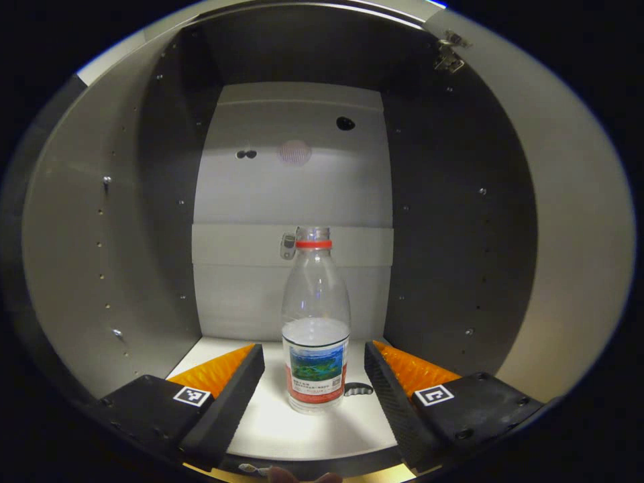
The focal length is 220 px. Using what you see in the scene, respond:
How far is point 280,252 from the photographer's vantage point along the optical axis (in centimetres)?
35.3

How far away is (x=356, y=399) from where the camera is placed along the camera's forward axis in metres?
0.202

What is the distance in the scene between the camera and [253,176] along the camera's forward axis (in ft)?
1.131

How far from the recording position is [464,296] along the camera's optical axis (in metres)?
0.188

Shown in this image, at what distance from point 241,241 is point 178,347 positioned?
0.230 metres

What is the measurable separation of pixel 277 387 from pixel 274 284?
0.633ft

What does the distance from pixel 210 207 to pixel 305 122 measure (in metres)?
0.257

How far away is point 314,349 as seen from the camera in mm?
161

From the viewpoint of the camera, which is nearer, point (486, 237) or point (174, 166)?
point (486, 237)

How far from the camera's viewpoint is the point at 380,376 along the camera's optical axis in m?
0.100

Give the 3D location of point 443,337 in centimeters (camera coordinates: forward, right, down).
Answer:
(21.0, 15.1, 13.2)

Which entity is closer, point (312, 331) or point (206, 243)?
point (312, 331)

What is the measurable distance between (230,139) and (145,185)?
214mm

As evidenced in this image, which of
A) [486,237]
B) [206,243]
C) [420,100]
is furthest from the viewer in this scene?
[206,243]

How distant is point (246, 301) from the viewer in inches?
13.65

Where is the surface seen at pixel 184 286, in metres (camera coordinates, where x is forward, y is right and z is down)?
(0.292, -0.224, 0.084)

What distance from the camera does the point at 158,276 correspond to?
22.0 cm

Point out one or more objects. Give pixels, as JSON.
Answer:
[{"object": "white cabinet shelf", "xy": [294, 429]}]
